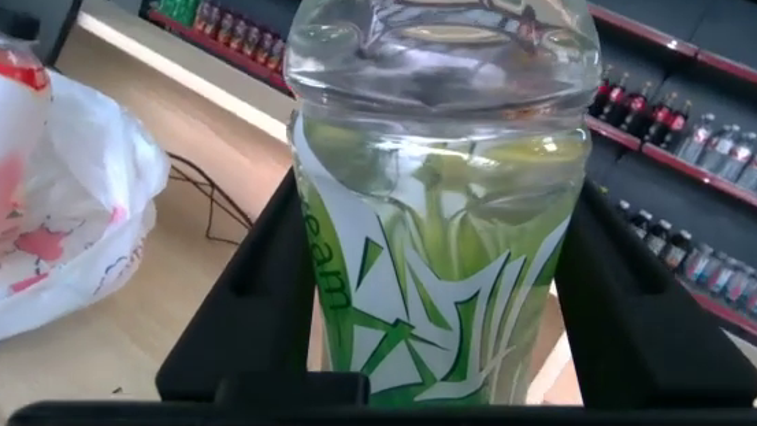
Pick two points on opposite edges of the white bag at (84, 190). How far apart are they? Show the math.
Physical span: about 20.5 cm
Edge pixels: (21, 332), (121, 108)
Span in the image = sqrt((121 - 21)^2 + (332 - 108)^2) = 245 px
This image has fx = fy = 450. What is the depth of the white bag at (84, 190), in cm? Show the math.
Depth = focal length * physical span / span in the image = 450 * 20.5 / 245 = 37.7 cm
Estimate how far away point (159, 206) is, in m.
0.552
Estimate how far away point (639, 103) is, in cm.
157.0
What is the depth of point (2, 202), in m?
0.348
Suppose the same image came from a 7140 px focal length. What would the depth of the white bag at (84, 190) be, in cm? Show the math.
Depth = focal length * physical span / span in the image = 7140 * 20.5 / 245 = 597.4 cm
